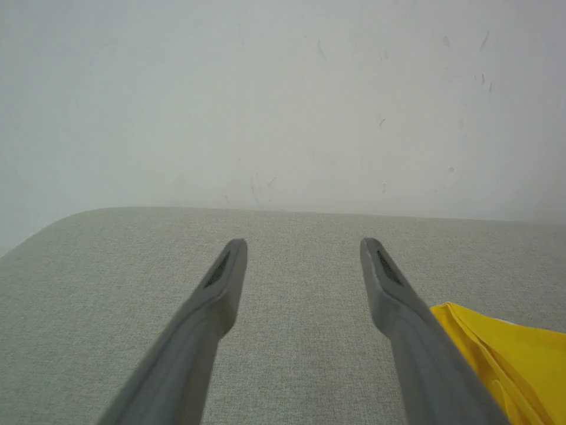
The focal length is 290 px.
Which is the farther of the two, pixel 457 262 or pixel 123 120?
pixel 123 120

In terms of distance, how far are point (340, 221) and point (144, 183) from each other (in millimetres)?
420

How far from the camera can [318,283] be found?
0.963 feet

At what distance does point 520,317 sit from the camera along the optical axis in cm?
24.4

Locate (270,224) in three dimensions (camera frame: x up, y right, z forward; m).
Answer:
(-0.017, -0.017, 0.415)

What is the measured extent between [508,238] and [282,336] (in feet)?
1.160

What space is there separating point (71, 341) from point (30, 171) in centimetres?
54.6

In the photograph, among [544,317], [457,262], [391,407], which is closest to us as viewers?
[391,407]

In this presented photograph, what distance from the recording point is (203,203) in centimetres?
63.4

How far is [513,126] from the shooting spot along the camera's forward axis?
49.1 centimetres

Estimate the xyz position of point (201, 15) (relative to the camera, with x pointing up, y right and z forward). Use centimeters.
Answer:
(31.0, -12.8, 46.0)

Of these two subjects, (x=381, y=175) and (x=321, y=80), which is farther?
(x=381, y=175)

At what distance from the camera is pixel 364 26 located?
0.442m

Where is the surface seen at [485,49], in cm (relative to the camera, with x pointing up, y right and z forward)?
(27.1, 33.4, 43.5)

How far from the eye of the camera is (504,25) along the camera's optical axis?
1.363ft

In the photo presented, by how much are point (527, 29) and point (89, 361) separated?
2.306 ft

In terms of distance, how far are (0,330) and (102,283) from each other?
0.083 metres

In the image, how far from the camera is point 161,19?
46.8 cm

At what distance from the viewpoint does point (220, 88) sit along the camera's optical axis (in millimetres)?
513

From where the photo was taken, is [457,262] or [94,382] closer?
[94,382]

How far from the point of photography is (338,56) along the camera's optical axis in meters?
0.467

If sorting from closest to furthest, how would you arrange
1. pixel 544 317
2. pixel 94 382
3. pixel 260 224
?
1. pixel 94 382
2. pixel 544 317
3. pixel 260 224

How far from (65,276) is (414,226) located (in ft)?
1.415
